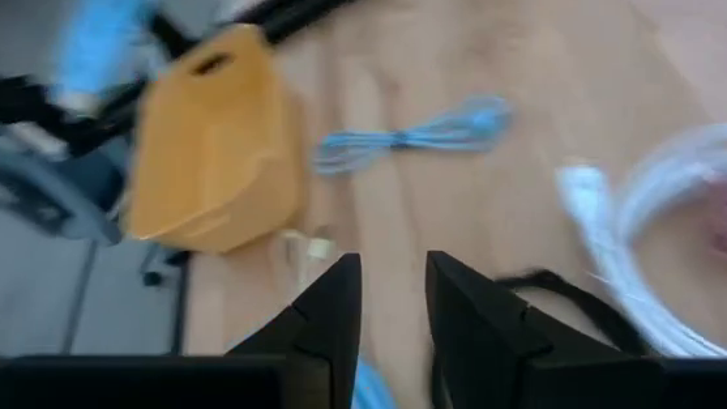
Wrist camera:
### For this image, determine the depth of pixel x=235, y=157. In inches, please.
17.4 in

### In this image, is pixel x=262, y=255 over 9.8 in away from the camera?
Yep

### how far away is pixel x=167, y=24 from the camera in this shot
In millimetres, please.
475 mm

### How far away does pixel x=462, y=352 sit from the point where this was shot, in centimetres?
8.0 cm

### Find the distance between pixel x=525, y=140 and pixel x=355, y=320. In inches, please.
10.2 in

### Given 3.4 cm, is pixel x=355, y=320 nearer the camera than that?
Nope

